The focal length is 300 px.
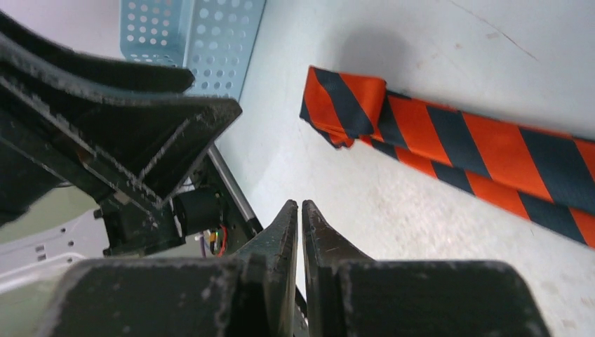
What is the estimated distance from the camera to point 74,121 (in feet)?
0.452

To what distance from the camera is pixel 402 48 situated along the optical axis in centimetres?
22.1

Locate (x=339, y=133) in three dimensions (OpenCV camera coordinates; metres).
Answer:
(0.029, -0.026, 0.226)

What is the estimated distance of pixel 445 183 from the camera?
209mm

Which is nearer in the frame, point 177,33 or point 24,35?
point 24,35

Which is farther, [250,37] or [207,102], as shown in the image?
[250,37]

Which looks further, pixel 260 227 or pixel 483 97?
pixel 260 227

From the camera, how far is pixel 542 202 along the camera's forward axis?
0.168 meters

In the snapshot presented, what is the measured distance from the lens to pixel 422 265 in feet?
0.111

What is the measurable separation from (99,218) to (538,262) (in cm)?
40.9

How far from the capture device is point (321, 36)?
273 mm

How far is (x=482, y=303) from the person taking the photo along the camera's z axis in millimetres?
31

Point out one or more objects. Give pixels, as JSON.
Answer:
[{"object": "tie", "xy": [455, 140]}]

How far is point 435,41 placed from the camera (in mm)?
204

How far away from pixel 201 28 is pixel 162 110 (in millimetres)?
157

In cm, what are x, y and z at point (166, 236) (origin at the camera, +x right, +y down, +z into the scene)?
(-16.2, 8.2, 36.5)

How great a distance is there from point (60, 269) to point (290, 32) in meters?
0.355

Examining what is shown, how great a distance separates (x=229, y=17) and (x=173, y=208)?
0.248m
